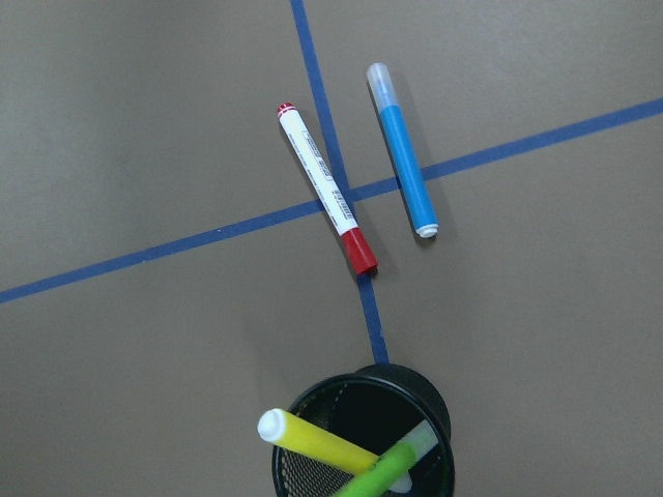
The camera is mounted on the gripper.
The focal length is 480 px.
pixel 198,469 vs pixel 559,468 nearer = pixel 559,468
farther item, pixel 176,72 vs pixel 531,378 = pixel 176,72
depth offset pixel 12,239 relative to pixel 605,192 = 0.116m
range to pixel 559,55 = 0.328m
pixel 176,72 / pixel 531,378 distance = 0.362m
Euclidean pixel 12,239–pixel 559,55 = 0.469m
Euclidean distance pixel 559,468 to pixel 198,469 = 0.247m
